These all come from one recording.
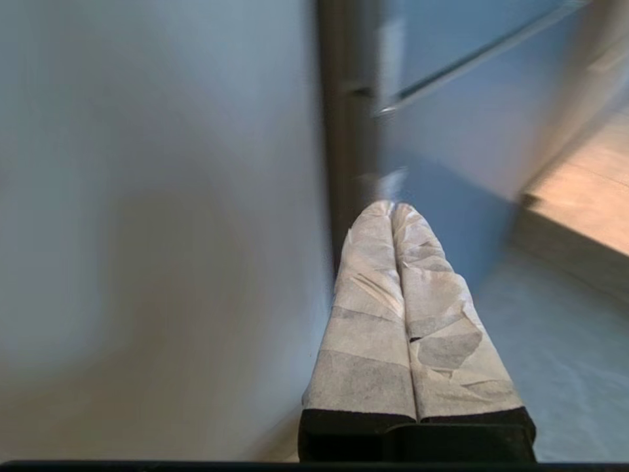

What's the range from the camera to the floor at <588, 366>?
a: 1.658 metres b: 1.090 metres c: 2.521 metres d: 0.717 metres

b: 1.090 metres

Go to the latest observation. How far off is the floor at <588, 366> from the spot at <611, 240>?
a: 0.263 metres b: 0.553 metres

b: 0.553 metres

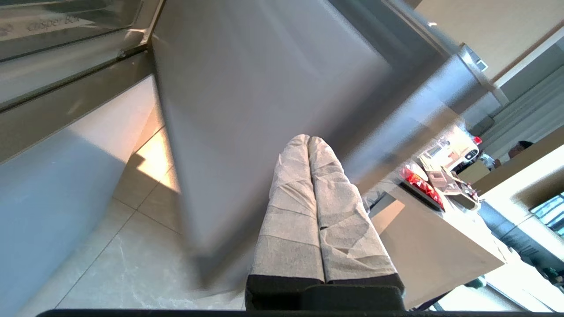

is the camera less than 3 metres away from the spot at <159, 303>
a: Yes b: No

a: Yes

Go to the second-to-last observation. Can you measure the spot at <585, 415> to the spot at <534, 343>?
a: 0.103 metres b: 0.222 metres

b: 0.222 metres

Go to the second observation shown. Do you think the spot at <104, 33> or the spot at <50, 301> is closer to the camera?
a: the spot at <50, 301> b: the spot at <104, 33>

b: the spot at <104, 33>

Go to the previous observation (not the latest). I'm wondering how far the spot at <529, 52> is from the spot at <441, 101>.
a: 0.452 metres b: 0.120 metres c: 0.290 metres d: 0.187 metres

c: 0.290 metres

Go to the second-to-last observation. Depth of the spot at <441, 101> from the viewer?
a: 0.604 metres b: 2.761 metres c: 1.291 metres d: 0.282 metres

a: 0.604 metres

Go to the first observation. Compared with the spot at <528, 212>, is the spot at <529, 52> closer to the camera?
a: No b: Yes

b: Yes

